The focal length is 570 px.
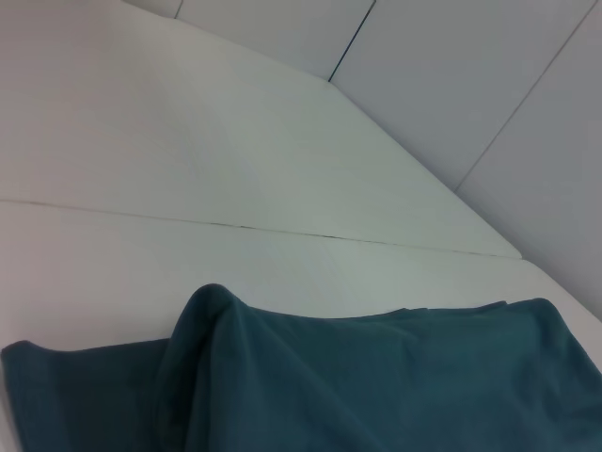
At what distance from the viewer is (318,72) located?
1.251 metres

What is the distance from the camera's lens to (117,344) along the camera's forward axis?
1.039 ft

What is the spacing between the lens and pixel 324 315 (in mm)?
453

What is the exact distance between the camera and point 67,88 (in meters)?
0.553

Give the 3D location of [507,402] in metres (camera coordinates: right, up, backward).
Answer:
(0.177, -0.144, -0.482)

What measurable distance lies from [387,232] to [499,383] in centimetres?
23.8

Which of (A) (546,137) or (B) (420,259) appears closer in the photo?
(B) (420,259)

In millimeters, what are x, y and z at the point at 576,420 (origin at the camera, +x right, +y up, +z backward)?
(240, -163, -494)

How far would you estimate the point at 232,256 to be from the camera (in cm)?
45.5

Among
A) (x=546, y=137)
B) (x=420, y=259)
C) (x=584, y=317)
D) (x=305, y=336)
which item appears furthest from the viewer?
(x=546, y=137)

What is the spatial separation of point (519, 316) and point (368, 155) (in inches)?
17.00

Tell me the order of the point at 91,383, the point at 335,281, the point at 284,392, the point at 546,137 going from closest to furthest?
the point at 91,383 < the point at 284,392 < the point at 335,281 < the point at 546,137

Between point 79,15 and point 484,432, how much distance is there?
0.683 metres

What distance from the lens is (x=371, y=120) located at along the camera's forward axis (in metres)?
1.200

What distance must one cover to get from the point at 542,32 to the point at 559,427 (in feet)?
2.355

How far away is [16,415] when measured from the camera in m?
0.249

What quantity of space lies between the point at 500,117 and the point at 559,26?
0.542ft

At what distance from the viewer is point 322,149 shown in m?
0.835

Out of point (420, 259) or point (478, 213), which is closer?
point (420, 259)

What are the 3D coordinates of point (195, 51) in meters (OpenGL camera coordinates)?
(-0.157, 0.281, -0.905)

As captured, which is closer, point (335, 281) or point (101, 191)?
point (101, 191)

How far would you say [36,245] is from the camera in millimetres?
348

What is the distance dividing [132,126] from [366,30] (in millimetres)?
805
